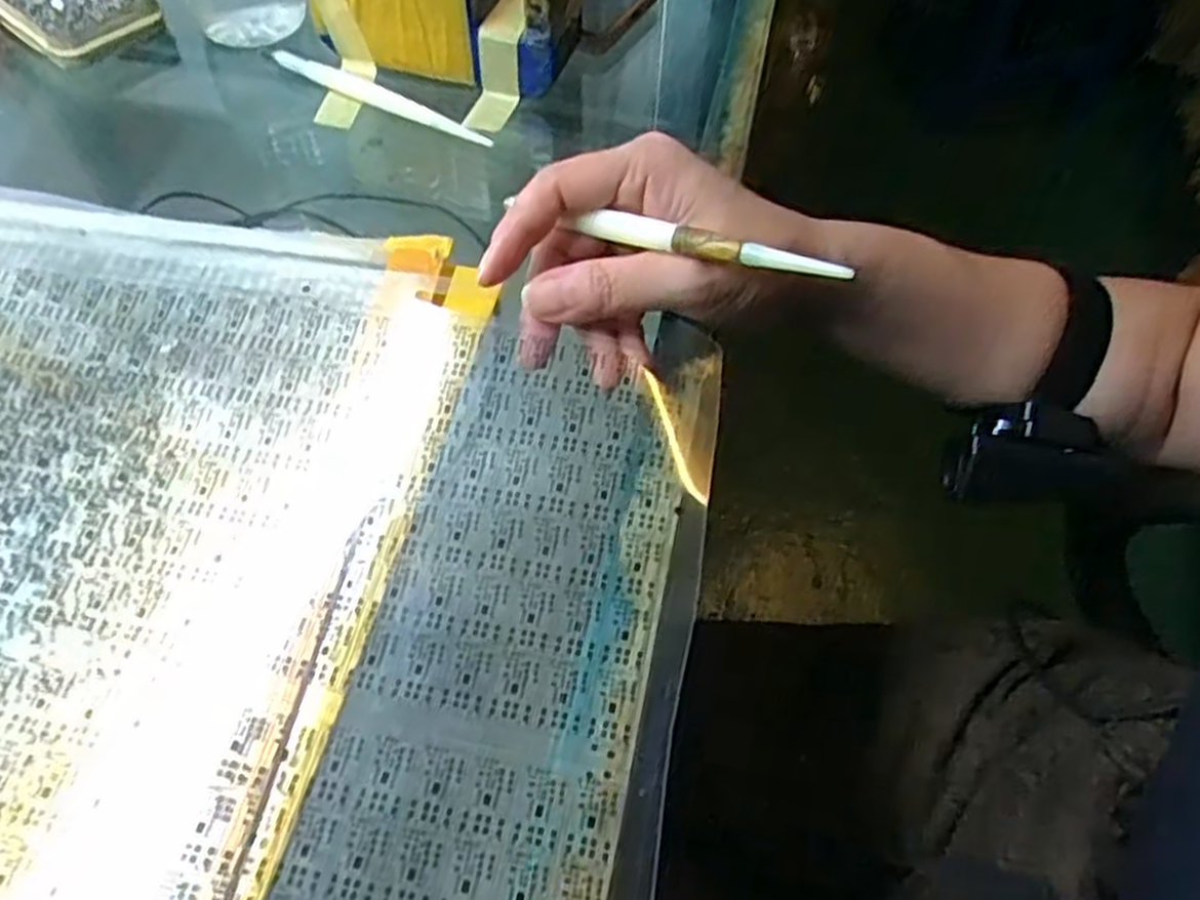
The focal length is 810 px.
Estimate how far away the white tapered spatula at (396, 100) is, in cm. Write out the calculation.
Opposite edges: (272, 53), (493, 145)
Real size across the view ≈ 12.0 cm
Apparent size = √((493 − 272)² + (145 − 53)²) = 239 px
Depth = focal length × real size / apparent size = 810 × 12.0 / 239 = 40.7 cm
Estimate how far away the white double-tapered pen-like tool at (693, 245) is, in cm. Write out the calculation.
Opposite edges: (574, 217), (852, 279)
Real size across the view ≈ 9.9 cm
Apparent size = √((852 − 574)² + (279 − 217)²) = 285 px
Depth = focal length × real size / apparent size = 810 × 9.9 / 285 = 28.1 cm
